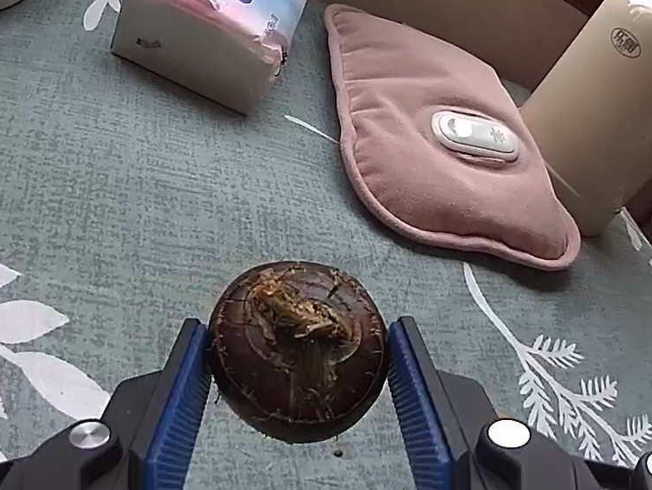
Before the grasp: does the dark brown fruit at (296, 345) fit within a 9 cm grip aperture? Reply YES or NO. YES.
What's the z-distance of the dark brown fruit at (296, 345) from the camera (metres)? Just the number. 0.107
